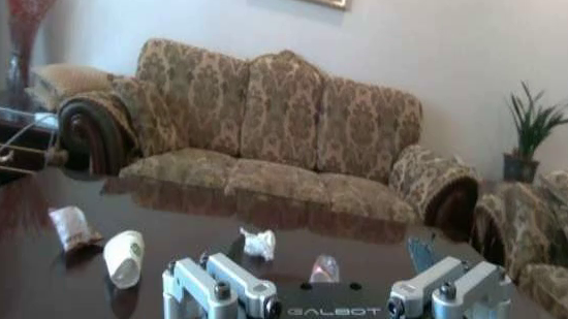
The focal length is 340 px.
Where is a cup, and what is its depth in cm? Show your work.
Position in the image: (125, 256)
Edge pixels: (104, 260), (143, 260)
Size in pixels = 143 - 104 = 39 px
Real size ~ 8.3 cm
Depth = focal length * real size / size in pixels = 340 * 8.3 / 39 = 72.4 cm
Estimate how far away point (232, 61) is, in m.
2.41
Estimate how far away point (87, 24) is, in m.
2.52
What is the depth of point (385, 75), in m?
2.79
